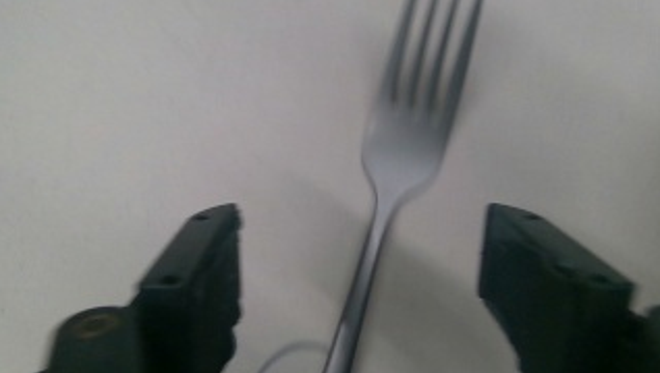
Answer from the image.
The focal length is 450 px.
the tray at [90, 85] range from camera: 6.2 inches
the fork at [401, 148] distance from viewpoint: 5.5 inches
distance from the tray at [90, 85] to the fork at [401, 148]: 4.3 inches
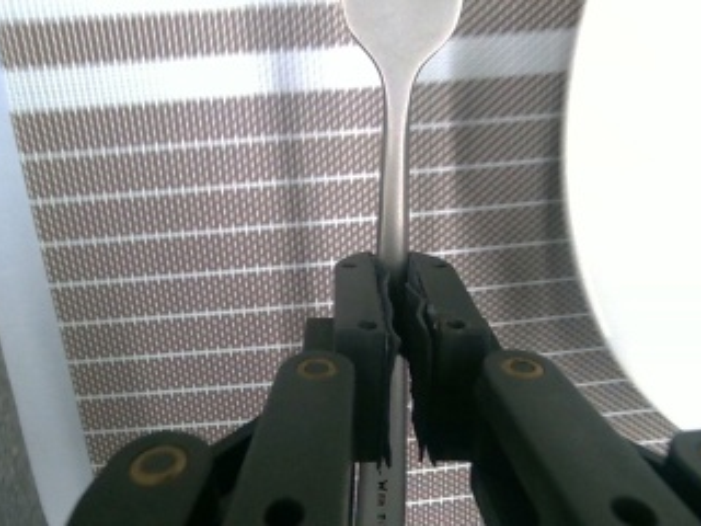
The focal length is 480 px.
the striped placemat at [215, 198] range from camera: 5.5 inches
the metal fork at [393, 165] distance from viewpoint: 3.3 inches
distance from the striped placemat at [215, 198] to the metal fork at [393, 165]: 2.9 inches
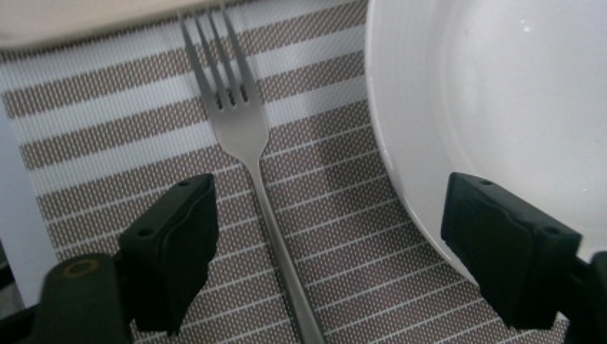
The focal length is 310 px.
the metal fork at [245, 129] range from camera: 5.5 inches
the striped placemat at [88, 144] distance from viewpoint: 5.3 inches
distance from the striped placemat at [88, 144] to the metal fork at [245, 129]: 2.7 inches
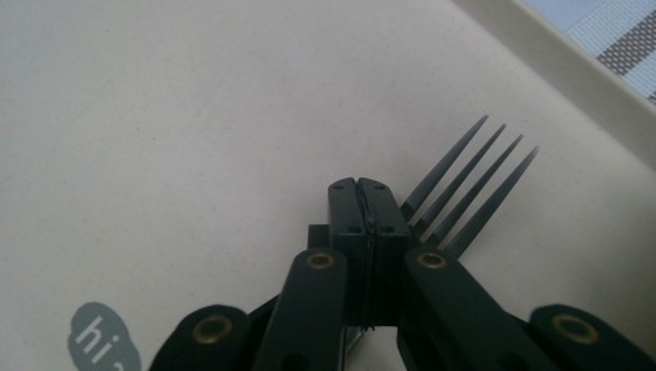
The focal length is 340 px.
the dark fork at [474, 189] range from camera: 4.6 inches
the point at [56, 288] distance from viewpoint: 4.5 inches
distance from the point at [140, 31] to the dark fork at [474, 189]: 5.9 inches
